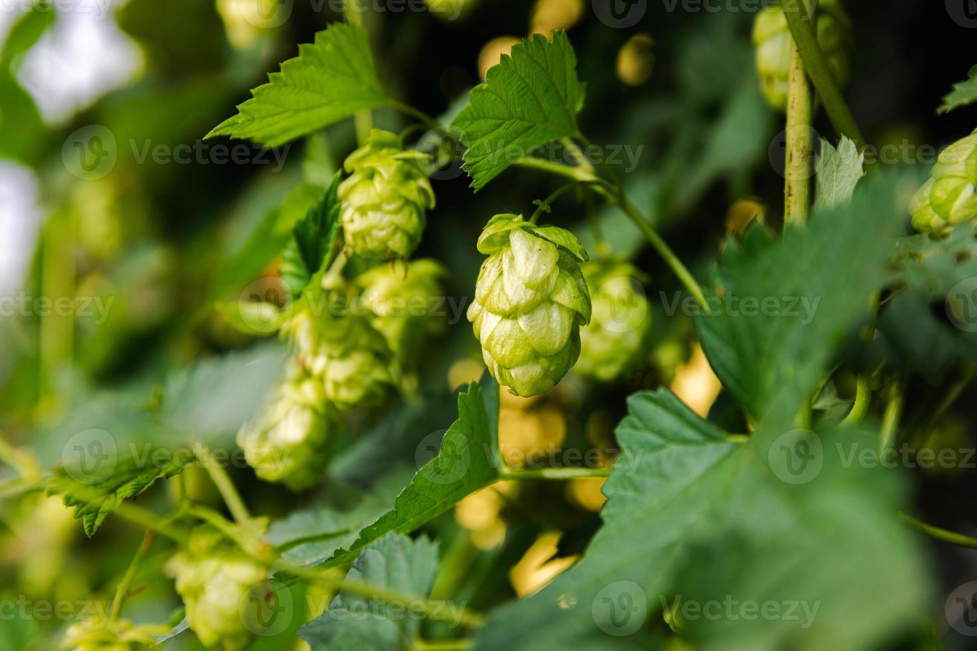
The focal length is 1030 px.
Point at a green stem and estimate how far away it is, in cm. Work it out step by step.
Position in the image: (373, 592)
Edges: (272, 564), (482, 621)
Size in pixels = √((482 - 272)² + (621 - 564)²) = 218 px
Actual size ≈ 4.8 cm
Distance from the camera = focal length × actual size / size in pixels = 1030 × 4.8 / 218 = 22.7 cm
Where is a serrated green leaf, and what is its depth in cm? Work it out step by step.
Position in the image: (795, 297)
Edges: (727, 389), (893, 177)
Size in pixels = √((893 - 727)² + (389 - 177)²) = 269 px
Actual size ≈ 4.6 cm
Distance from the camera = focal length × actual size / size in pixels = 1030 × 4.6 / 269 = 17.6 cm
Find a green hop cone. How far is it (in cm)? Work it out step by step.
Position in the image: (529, 303)
Edges: (521, 214), (530, 394)
Size in pixels = √((530 - 521)² + (394 - 214)²) = 180 px
Actual size ≈ 3.7 cm
Distance from the camera = focal length × actual size / size in pixels = 1030 × 3.7 / 180 = 21.2 cm
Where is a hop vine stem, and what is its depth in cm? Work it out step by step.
Position in the image: (630, 211)
Edges: (523, 158), (706, 307)
Size in pixels = √((706 - 523)² + (307 - 158)²) = 236 px
Actual size ≈ 5.7 cm
Distance from the camera = focal length × actual size / size in pixels = 1030 × 5.7 / 236 = 24.9 cm
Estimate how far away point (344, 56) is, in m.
0.257
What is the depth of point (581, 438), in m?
0.372
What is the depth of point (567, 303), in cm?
21.2
